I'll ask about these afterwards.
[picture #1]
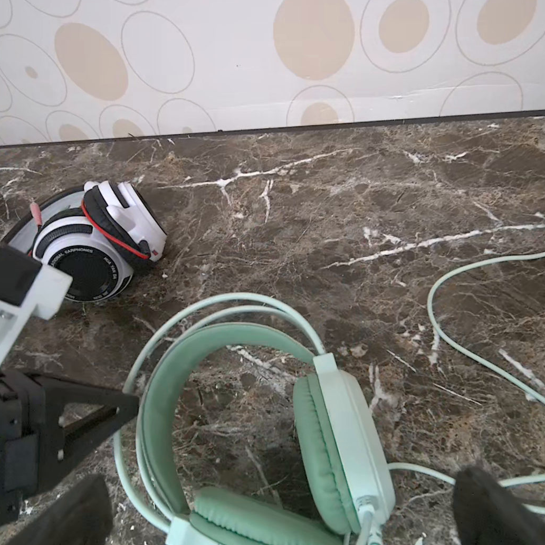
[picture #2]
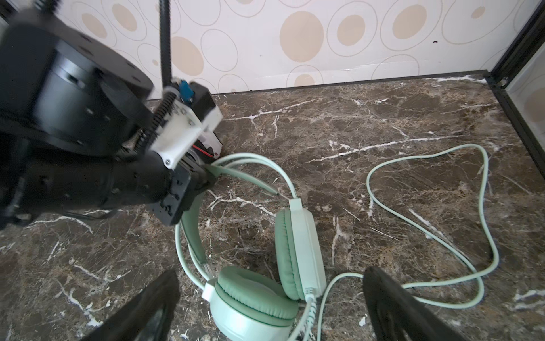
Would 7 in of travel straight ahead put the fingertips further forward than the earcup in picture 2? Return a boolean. True
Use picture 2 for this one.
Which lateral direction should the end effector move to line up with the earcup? Right
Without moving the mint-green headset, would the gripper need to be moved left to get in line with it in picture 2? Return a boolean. True
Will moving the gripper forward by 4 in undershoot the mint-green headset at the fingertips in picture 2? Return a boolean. False
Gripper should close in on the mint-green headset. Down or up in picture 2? Down
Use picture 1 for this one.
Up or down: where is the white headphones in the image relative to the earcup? Up
